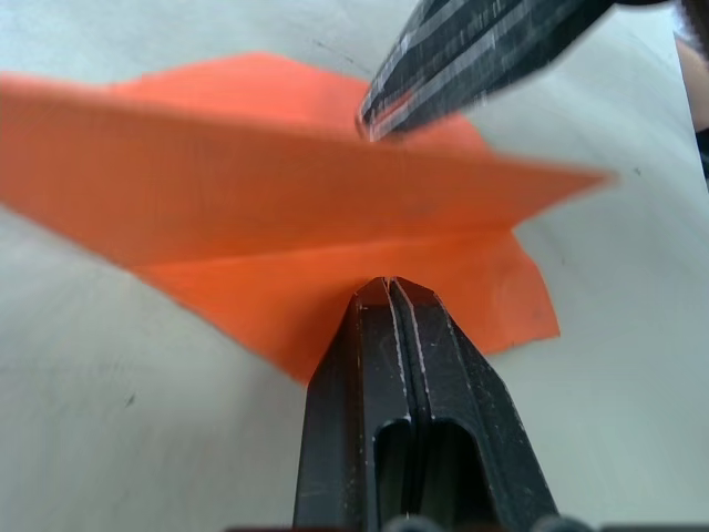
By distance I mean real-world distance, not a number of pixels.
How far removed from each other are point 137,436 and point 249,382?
21mm

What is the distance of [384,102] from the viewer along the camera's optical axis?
94mm

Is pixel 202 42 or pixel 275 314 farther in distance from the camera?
pixel 202 42

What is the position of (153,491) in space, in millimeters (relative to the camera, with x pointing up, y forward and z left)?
(-37, 71, 33)

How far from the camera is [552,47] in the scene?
0.084 meters

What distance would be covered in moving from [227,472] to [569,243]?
13.1 cm

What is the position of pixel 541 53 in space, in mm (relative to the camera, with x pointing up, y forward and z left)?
(41, 84, -36)

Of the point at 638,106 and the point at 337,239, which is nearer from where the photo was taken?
the point at 337,239

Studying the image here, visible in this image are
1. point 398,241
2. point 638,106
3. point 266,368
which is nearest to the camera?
point 266,368

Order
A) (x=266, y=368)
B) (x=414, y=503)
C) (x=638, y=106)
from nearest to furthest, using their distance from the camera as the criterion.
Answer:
(x=414, y=503) < (x=266, y=368) < (x=638, y=106)

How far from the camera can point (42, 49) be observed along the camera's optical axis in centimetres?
9.4

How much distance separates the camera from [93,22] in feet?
0.340

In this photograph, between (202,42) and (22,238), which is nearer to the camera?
(22,238)

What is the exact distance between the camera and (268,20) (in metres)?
0.136

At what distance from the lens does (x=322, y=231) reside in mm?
98

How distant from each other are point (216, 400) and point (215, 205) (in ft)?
0.118

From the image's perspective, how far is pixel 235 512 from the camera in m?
0.074

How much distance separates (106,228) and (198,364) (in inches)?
1.15

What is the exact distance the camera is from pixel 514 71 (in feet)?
0.279

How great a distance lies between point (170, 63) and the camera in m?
0.107

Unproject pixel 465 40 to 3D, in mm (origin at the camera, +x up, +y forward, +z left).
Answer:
(45, 86, -22)

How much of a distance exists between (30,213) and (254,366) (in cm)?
4.8
